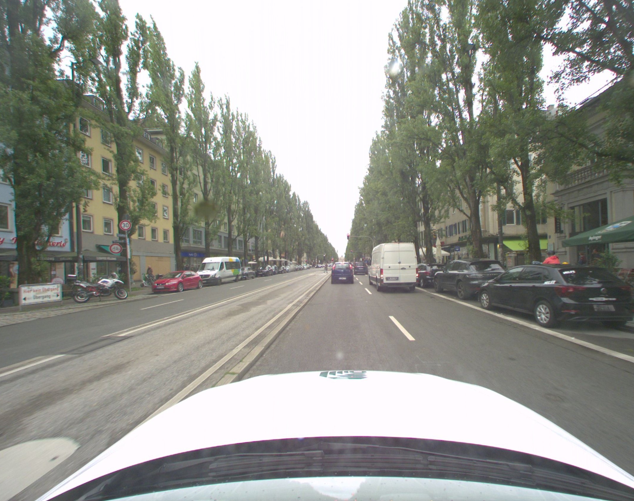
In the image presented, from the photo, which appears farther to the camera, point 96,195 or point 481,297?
point 96,195

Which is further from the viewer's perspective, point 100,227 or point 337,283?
point 100,227

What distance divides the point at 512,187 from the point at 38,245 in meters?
25.2

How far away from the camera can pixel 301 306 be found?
31.8 feet

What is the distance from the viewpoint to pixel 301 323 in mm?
7390

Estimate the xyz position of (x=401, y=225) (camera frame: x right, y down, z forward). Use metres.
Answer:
(9.49, -2.72, 31.31)

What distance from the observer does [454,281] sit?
1174cm

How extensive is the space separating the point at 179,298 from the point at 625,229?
19.2m

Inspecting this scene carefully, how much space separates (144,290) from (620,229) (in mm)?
26987

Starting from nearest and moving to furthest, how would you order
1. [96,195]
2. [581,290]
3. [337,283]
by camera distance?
[581,290]
[337,283]
[96,195]

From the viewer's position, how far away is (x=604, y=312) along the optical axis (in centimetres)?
541

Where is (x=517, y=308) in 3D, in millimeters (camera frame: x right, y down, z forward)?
(5311, 1508, 7129)

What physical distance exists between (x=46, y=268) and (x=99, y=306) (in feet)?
19.2

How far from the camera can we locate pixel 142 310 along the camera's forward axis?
11.8 meters

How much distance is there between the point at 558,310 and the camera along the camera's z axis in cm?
567

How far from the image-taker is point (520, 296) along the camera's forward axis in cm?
692

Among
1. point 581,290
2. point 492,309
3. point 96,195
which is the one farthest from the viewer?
point 96,195

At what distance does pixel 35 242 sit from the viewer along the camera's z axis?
16.3m

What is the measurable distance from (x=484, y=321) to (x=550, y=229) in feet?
66.1

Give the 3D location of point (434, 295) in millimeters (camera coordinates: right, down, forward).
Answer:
(5240, 1977, 12222)

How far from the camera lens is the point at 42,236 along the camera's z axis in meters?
16.4

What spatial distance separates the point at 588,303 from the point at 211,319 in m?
8.74

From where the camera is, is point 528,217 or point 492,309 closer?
point 492,309
